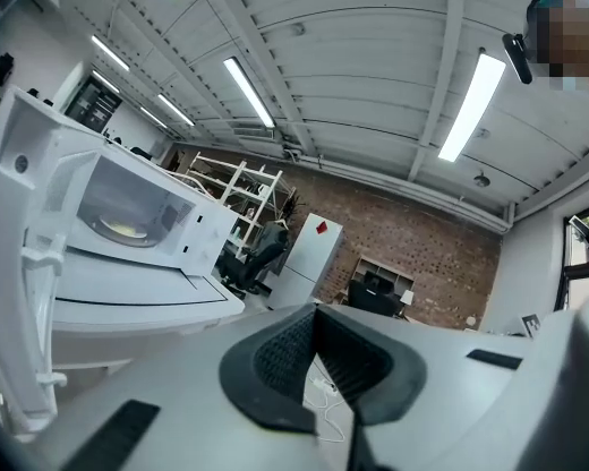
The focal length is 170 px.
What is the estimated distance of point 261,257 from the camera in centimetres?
181.7

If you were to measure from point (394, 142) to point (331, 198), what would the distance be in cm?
141.1

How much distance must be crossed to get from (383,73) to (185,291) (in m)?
2.242

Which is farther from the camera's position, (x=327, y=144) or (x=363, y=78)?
(x=327, y=144)

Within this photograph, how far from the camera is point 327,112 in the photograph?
208.3cm

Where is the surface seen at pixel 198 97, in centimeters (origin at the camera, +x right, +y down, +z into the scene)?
(-215.9, -291.9, 282.9)

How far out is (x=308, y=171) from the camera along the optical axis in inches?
128.03

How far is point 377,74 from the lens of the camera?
3.883 feet

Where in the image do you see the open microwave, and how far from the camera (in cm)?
(165, 216), 52.2 cm

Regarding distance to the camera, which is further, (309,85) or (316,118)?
(316,118)

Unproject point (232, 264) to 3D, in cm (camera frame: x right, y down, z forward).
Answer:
(-67.6, 31.9, 183.8)

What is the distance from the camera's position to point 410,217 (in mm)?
2419

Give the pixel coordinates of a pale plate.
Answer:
(119, 230)

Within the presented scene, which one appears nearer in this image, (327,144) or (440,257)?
(440,257)

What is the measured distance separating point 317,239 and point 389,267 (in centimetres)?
121.9

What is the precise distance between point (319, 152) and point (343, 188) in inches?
37.57

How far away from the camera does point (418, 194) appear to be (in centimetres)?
219.2

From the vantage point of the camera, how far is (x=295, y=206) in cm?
289.5

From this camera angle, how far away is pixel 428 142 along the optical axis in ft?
4.788
